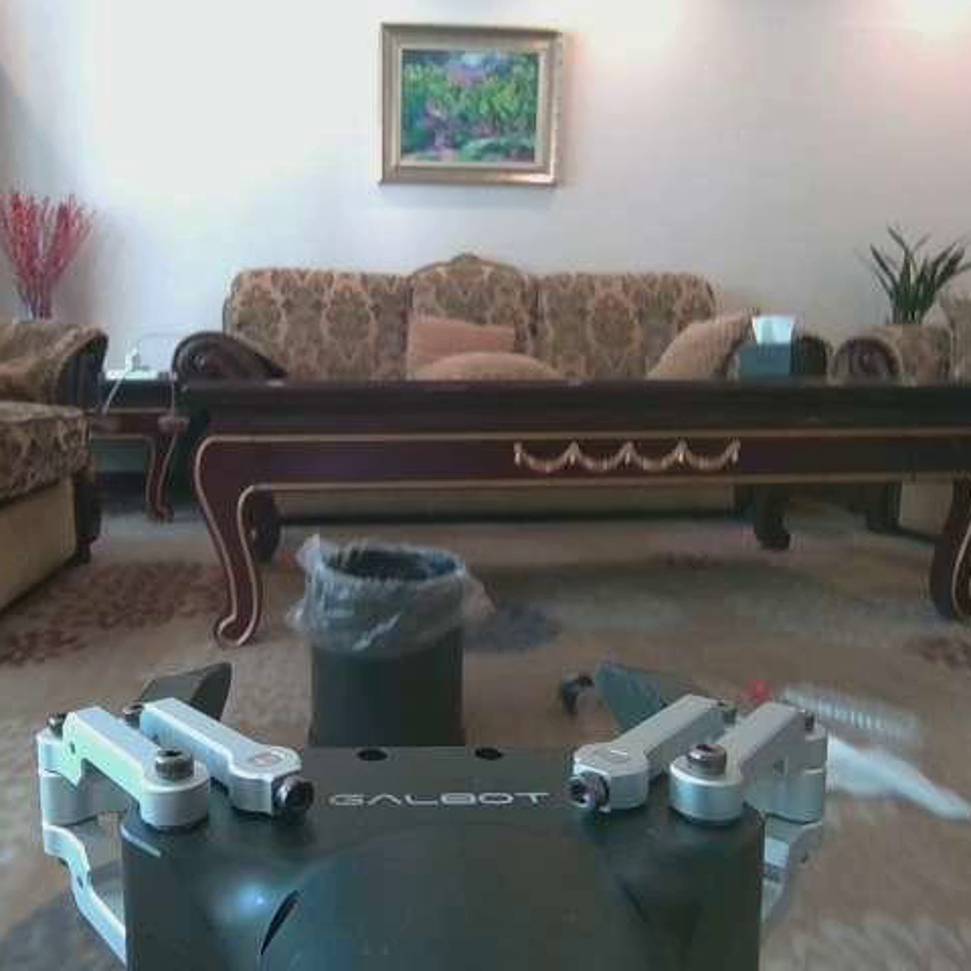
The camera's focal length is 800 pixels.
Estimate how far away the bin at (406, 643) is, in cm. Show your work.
True size ≈ 21.1 cm
Edges: (305, 640), (463, 645)
Size in the image = sqrt((463 - 305)^2 + (645 - 640)^2) = 158 px
Distance = focal length * true size / size in the image = 800 * 21.1 / 158 = 106.8 cm
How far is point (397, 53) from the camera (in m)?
3.42
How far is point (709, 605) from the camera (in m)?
1.80
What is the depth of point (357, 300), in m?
3.28
